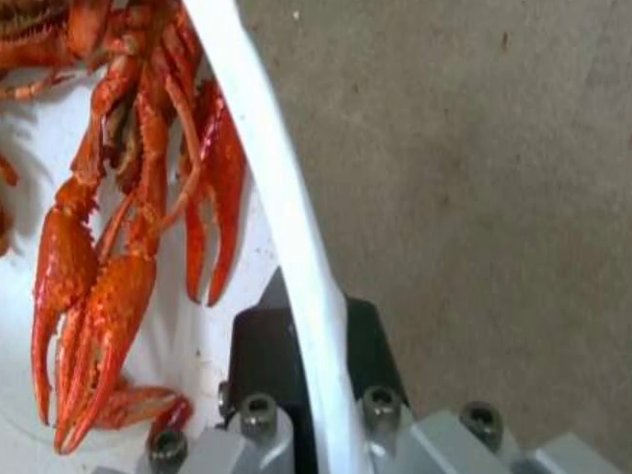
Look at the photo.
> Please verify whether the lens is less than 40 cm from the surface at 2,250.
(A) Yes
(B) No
(A)
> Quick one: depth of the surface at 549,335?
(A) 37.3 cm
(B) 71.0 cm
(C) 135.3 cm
(B)
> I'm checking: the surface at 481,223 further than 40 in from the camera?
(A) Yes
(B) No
(B)
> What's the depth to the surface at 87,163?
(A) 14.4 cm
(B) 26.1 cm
(A)
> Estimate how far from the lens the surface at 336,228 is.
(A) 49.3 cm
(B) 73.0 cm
(B)
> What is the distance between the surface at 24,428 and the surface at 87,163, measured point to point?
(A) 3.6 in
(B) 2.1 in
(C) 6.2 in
(A)
